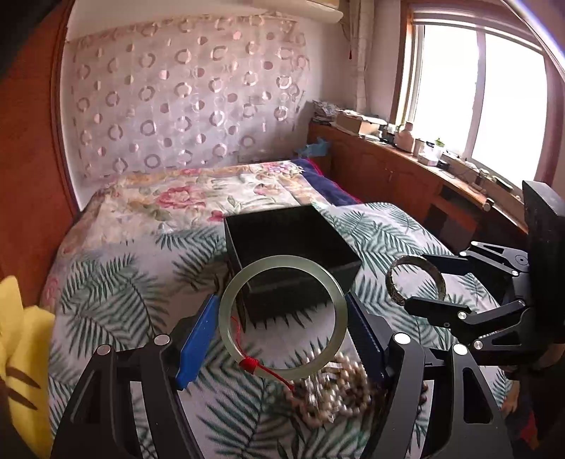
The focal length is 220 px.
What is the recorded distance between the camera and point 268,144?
202.2 centimetres

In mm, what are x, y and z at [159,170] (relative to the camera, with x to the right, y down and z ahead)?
(-1141, -655, 1718)

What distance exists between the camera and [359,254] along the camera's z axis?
1.059 ft

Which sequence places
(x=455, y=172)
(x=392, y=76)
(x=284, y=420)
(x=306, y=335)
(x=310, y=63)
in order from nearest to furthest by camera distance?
1. (x=284, y=420)
2. (x=306, y=335)
3. (x=455, y=172)
4. (x=392, y=76)
5. (x=310, y=63)

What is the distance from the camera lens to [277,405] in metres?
0.15

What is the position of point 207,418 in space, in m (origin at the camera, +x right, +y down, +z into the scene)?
(-0.064, 0.154, 0.131)

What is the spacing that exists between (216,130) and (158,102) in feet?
2.08

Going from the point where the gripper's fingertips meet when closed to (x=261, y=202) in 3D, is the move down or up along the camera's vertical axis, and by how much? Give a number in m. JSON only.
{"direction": "up", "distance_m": 0.209}

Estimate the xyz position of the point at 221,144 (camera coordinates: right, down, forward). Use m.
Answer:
(-0.579, -0.904, 1.865)

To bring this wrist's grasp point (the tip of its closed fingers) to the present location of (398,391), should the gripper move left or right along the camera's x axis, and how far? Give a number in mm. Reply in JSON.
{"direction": "right", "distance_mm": 34}

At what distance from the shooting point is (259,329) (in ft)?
0.70

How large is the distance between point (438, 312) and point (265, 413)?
159 millimetres

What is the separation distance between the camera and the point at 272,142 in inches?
79.59

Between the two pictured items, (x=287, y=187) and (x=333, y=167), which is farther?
(x=333, y=167)

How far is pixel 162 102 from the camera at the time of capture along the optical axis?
4.495ft

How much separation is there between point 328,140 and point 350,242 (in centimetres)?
182.2

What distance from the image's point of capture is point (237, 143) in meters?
1.92

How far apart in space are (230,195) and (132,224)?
0.50m

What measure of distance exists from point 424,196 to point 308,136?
1420mm

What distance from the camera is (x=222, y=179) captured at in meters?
1.20

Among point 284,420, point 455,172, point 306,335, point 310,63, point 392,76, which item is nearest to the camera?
point 284,420

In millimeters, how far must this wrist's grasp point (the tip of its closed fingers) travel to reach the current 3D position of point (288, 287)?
65

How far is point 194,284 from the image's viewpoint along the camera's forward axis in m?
0.25

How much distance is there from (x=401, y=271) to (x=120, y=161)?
2.17 m

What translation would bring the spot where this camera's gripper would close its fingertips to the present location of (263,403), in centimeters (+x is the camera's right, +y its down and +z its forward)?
(-1.6, 10.8, 2.0)

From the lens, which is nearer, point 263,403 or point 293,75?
point 263,403

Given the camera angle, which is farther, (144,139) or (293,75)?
(293,75)
